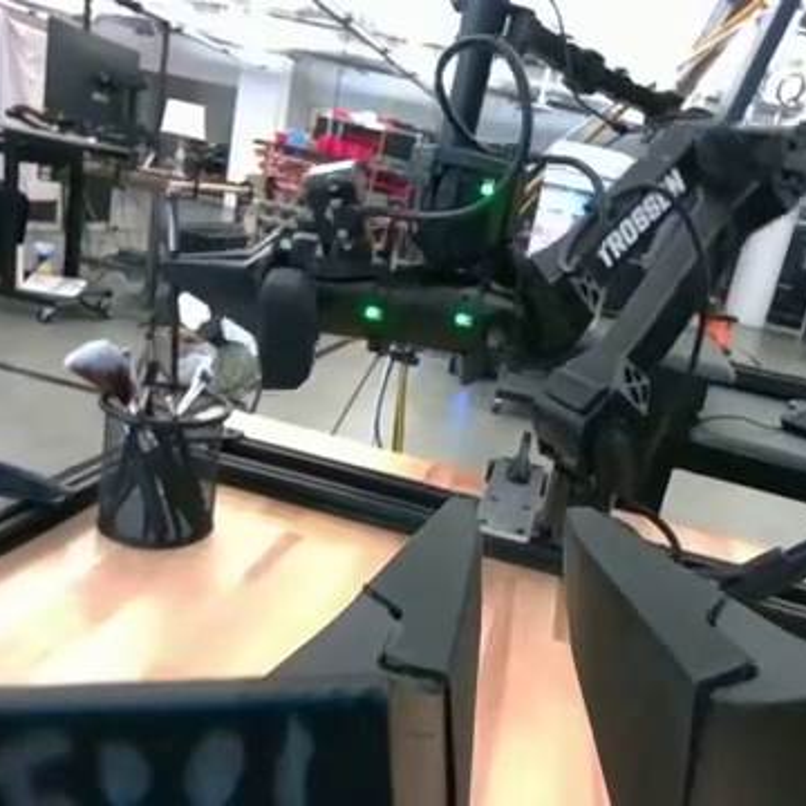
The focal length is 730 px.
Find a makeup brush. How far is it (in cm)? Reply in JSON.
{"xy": [97, 361], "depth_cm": 47.9}
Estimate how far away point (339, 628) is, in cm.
6.7
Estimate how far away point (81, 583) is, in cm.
45.9
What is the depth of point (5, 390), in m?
2.88
